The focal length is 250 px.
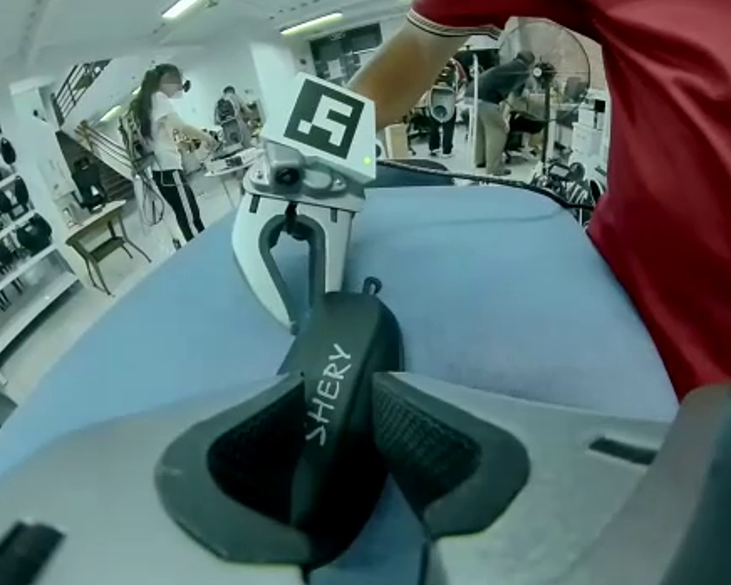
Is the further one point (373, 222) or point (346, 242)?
point (373, 222)

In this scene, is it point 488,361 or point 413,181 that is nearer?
point 488,361

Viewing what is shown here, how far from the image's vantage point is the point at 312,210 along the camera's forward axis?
0.664 feet

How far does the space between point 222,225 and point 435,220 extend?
0.393 m

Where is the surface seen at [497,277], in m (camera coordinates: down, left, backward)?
(-0.013, -0.137, -0.253)

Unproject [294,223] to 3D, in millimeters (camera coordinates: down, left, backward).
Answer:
(-60, 63, -212)

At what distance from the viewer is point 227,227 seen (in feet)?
1.418

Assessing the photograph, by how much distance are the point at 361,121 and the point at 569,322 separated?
251mm

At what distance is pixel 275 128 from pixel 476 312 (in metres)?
0.230

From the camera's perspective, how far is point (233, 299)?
0.283 meters

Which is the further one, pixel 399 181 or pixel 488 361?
pixel 399 181

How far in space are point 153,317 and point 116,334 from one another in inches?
2.37

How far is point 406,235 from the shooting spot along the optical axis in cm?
33.0

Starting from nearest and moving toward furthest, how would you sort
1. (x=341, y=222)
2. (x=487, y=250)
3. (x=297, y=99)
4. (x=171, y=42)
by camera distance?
(x=297, y=99)
(x=341, y=222)
(x=487, y=250)
(x=171, y=42)

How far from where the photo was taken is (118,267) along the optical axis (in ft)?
7.209

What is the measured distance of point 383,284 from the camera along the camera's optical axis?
267 mm

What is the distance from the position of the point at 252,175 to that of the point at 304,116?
0.063 meters

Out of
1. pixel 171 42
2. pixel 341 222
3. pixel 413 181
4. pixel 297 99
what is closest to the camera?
pixel 297 99

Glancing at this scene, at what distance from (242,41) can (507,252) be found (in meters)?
5.595

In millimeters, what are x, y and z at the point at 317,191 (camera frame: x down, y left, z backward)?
(-83, 39, -195)

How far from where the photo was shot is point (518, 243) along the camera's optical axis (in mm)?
284

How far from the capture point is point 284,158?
0.537 feet

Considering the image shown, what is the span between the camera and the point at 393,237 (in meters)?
0.331
